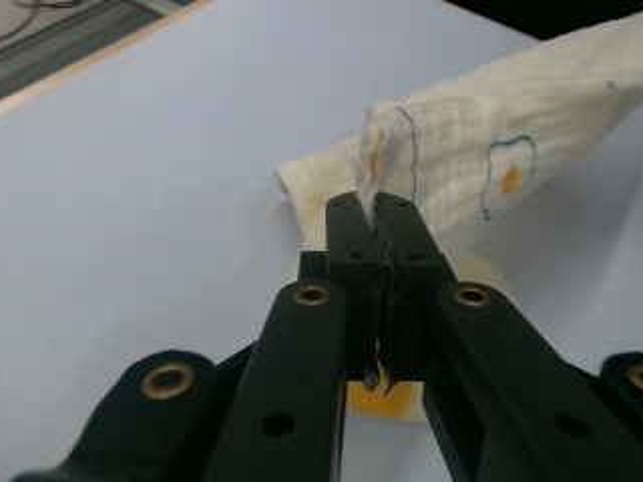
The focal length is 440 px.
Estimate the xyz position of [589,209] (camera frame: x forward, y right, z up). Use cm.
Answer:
(28.1, 17.8, 2.1)

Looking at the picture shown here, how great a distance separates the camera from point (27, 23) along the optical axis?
60.07 inches

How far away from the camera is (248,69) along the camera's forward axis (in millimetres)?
356

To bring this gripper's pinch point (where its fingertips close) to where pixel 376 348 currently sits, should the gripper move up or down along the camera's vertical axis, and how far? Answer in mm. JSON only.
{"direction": "down", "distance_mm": 20}

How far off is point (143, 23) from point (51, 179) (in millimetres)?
1530

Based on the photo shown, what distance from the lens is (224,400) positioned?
64mm

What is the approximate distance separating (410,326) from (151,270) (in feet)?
0.659

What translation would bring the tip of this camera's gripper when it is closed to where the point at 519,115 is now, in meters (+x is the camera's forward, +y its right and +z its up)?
(0.063, 0.067, 0.053)

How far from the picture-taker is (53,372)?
21.8cm

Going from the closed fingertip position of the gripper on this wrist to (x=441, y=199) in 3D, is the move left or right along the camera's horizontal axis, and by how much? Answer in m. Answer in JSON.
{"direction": "right", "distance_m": 0.033}

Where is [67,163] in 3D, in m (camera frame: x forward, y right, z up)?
(0.297, -0.170, 0.052)

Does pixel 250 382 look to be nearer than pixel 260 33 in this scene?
Yes

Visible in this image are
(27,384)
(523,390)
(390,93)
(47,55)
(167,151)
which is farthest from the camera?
(47,55)

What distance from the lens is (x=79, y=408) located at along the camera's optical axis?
209 mm

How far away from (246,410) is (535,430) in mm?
35

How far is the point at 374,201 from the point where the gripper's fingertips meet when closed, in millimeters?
27

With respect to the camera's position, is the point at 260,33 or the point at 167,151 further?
the point at 260,33

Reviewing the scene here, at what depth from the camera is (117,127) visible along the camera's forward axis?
0.316 meters

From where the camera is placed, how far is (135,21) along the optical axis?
1564mm

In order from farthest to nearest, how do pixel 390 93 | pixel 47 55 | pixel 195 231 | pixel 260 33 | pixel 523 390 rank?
pixel 47 55
pixel 260 33
pixel 390 93
pixel 195 231
pixel 523 390

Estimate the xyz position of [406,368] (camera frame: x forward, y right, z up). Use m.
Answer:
(0.088, 0.017, -0.026)

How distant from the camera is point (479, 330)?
6.8cm

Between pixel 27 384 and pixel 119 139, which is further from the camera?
pixel 119 139

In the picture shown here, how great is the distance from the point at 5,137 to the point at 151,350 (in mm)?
203

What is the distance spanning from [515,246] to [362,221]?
0.618 feet

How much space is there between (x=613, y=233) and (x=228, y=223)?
0.801 feet

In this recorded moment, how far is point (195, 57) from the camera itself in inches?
14.34
